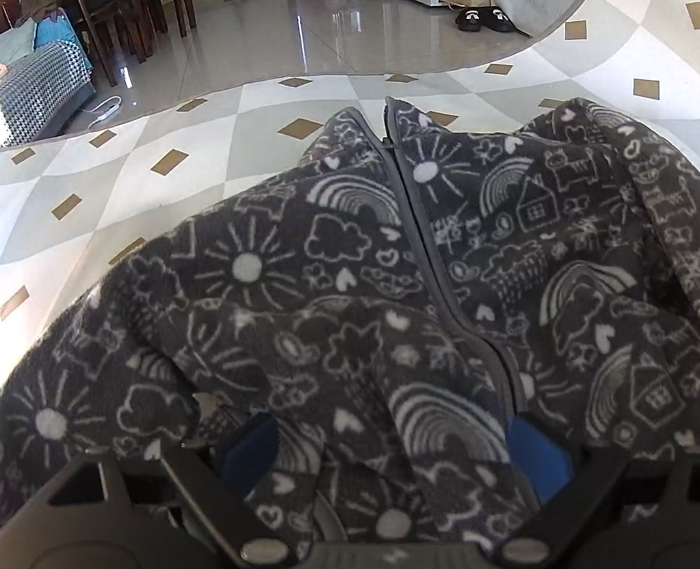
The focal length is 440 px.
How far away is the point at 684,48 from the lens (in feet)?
1.448

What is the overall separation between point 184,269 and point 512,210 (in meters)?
0.207

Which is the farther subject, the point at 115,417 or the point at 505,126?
the point at 505,126

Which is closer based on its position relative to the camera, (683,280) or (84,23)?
(683,280)

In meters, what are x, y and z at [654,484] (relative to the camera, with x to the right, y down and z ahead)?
(0.063, 0.042, 0.070)

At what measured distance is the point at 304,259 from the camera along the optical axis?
0.804ft

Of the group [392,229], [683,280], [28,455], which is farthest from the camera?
[392,229]

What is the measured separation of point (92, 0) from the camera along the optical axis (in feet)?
4.997

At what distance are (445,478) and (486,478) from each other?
0.018 meters

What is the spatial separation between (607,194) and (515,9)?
1827 millimetres

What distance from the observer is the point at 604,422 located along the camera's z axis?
0.574 ft

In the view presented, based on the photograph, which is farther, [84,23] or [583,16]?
[84,23]

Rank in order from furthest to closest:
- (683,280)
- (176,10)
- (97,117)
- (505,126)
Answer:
(176,10) > (97,117) > (505,126) > (683,280)

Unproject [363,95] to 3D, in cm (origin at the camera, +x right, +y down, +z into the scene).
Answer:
(1.5, -27.3, 59.7)

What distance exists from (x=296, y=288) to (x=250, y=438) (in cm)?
12.8

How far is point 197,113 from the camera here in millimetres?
603

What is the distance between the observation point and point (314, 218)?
0.250 metres

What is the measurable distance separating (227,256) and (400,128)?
0.162m

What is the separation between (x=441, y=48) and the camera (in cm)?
157.2

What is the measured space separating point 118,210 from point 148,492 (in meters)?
0.458

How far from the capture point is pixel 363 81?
2.130 ft

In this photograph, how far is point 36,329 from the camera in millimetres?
323

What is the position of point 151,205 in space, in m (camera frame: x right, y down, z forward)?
(-0.217, -0.088, 0.444)
